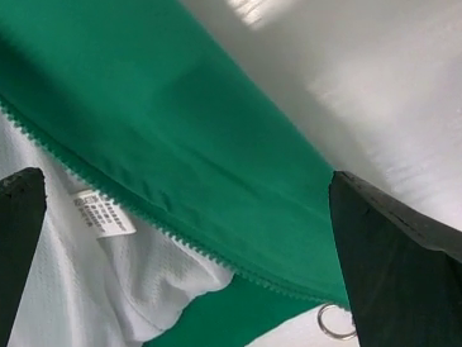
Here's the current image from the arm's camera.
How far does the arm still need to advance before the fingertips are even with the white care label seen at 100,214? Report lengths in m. 0.028 meters
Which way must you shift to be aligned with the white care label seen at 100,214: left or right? left
